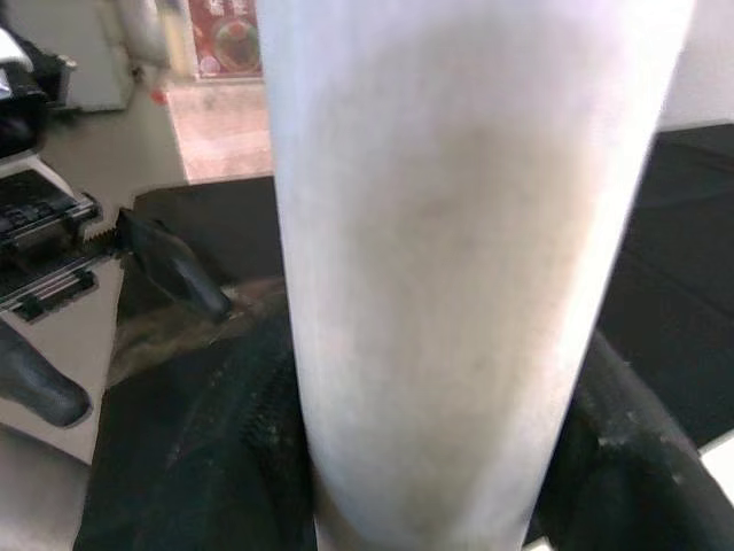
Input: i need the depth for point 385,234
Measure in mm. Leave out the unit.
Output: 51
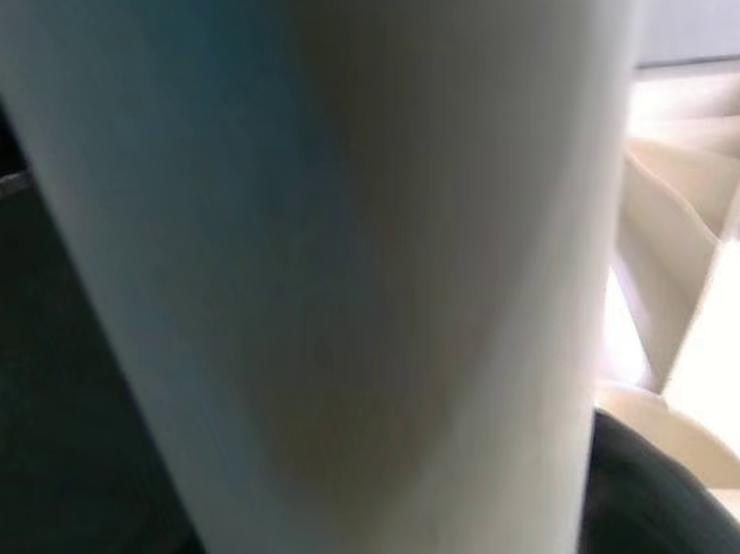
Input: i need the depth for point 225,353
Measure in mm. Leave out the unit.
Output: 49
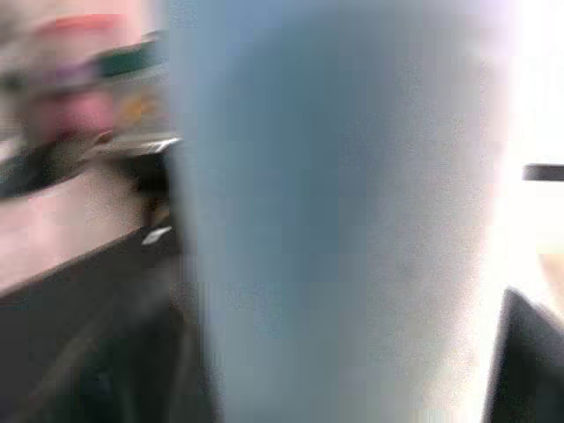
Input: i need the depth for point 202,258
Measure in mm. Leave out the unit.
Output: 57
